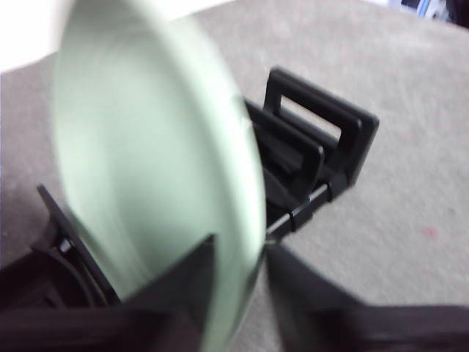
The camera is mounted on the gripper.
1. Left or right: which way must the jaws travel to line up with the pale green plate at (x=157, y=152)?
Left
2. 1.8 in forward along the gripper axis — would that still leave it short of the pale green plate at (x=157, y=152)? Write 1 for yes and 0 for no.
0
